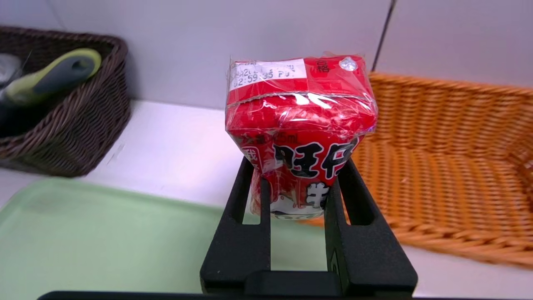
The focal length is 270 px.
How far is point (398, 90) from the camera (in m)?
0.308
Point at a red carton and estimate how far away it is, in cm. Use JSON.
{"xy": [300, 125], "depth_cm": 7.9}
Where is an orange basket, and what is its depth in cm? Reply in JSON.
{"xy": [449, 166], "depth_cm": 32.0}
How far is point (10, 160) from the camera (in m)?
0.279
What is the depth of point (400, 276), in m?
0.066
